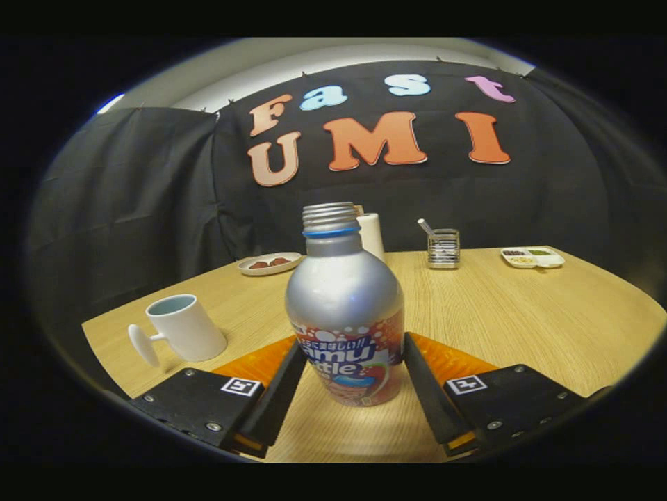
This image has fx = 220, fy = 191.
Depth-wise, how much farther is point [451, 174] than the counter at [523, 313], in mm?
472 millimeters
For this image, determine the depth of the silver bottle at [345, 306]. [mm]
101 millimeters
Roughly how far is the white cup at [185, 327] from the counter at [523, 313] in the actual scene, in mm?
441 millimeters
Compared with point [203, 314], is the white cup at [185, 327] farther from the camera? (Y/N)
N
